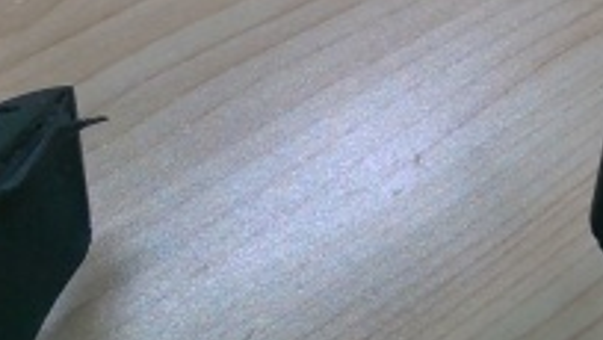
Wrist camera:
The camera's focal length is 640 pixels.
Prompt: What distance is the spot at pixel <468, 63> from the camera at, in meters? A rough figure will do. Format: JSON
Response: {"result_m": 0.15}

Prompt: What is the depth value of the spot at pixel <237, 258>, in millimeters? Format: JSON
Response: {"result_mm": 119}

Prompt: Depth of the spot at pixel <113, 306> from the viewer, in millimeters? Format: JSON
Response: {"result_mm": 113}

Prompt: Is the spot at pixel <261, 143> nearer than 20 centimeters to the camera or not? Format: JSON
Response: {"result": true}

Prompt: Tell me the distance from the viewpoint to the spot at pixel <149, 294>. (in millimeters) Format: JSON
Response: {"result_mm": 114}

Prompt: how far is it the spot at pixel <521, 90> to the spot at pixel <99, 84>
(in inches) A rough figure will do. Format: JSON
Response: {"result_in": 4}

